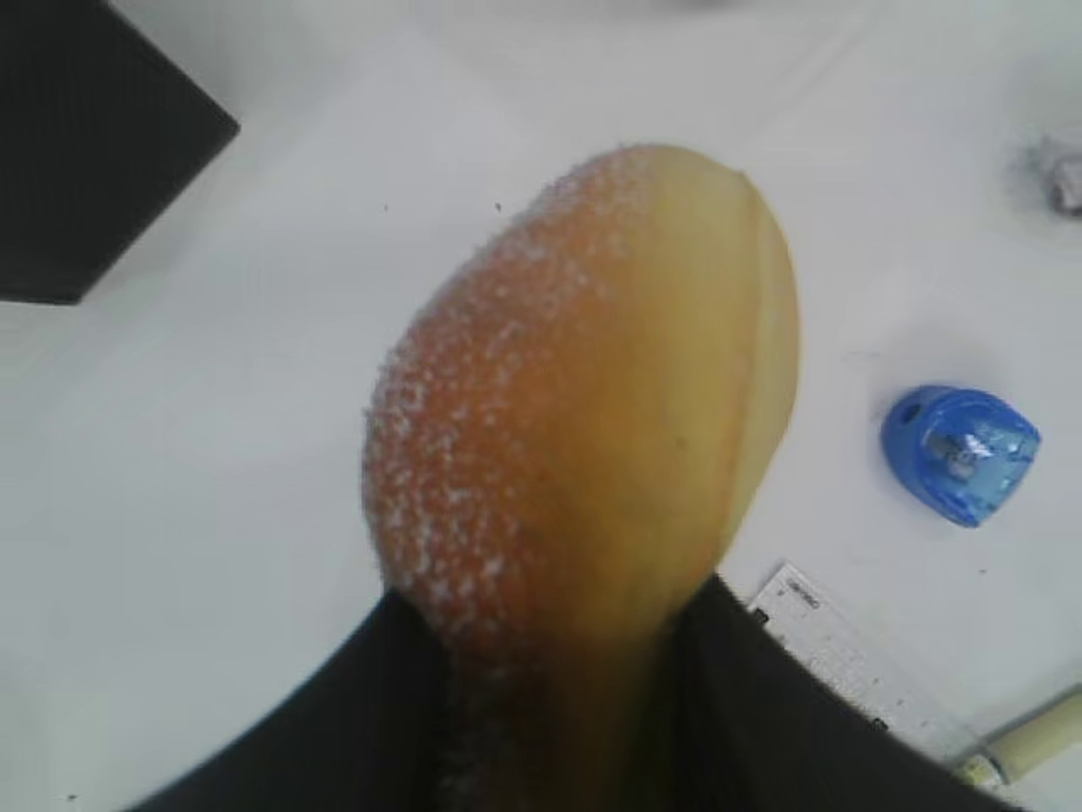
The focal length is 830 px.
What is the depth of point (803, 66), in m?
0.250
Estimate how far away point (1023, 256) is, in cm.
26.0
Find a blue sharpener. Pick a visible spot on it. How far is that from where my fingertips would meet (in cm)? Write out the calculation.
Where the fingertips would meet: pixel (559, 598), depth ≈ 12.0 cm
Blue sharpener: pixel (959, 450), depth ≈ 24.1 cm
Ahead = object depth − fingertip depth = 24.1 − 12.0 = 12.1 cm
Right of the fingertips ≈ 11.7 cm
Down from the fingertips ≈ -1.1 cm
Distance = √(ahead² + right² + down²) = √(12.1² + 11.7² + (-1.1)²) = 16.9 cm
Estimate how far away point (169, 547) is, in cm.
24.4
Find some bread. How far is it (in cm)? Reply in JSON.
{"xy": [584, 459], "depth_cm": 8.7}
